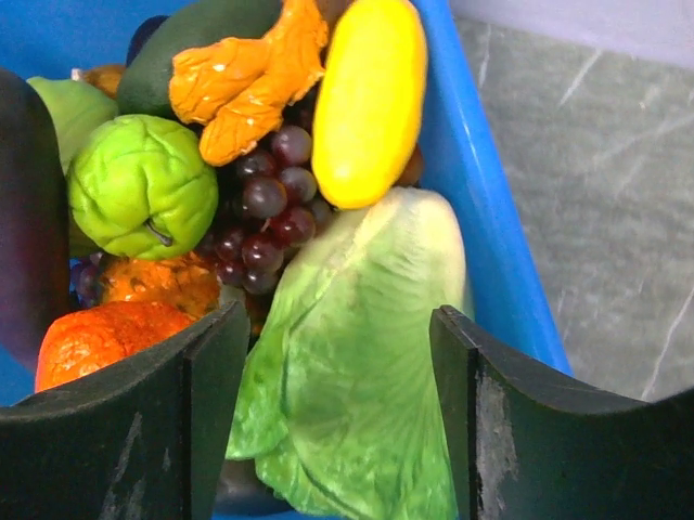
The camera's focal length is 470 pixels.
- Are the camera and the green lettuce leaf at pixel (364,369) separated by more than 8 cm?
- Yes
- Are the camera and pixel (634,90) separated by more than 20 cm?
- Yes
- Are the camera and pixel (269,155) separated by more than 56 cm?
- No
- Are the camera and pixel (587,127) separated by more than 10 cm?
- Yes
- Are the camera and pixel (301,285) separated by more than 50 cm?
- No
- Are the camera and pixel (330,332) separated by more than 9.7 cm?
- Yes
